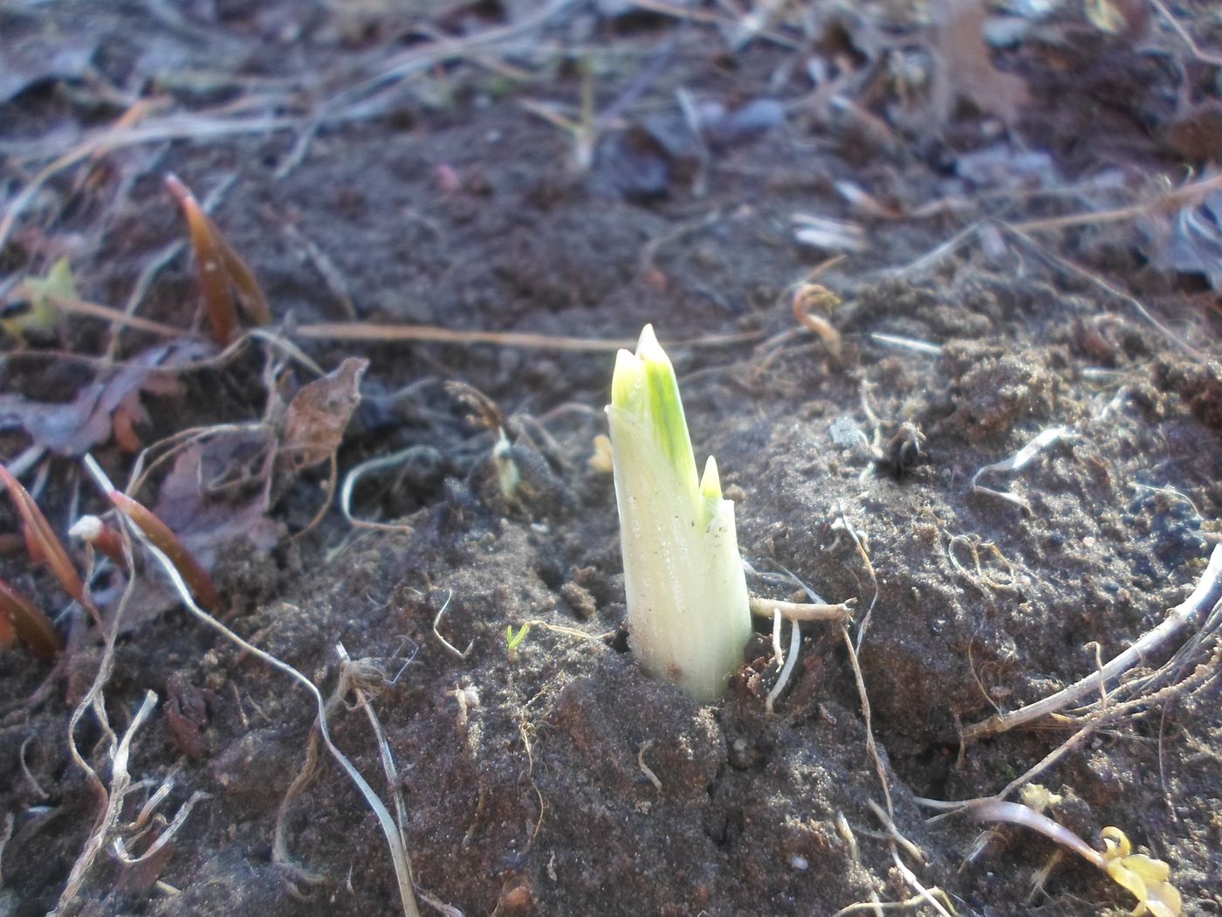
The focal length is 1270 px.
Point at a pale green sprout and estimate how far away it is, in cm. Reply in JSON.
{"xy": [674, 531], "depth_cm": 20.3}
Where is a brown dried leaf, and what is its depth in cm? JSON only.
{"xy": [209, 507], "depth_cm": 26.3}
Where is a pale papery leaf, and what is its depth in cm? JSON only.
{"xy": [323, 413], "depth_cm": 26.1}
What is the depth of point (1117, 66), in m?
0.317
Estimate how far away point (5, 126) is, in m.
0.368
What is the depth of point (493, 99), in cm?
38.4
